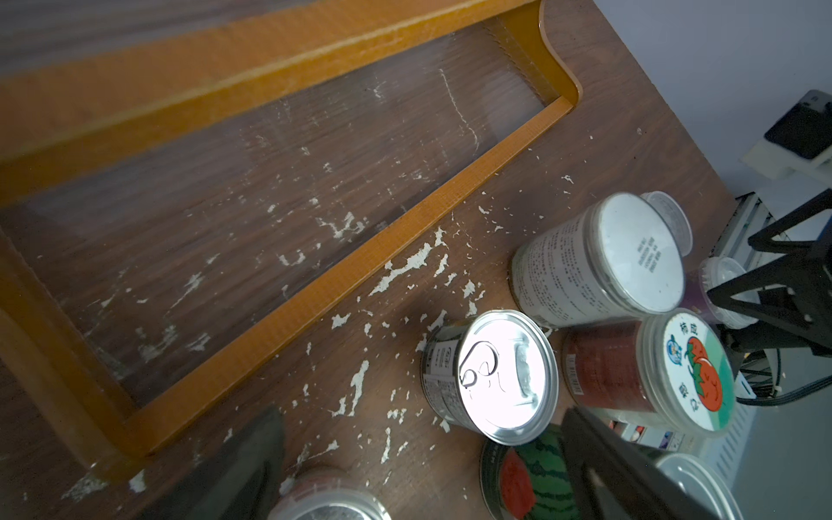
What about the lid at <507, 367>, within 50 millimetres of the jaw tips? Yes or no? no
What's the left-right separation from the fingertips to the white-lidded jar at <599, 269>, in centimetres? 12.1 centimetres right
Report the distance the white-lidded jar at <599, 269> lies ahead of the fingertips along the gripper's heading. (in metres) approximately 0.109 metres
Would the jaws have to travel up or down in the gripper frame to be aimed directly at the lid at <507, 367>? down
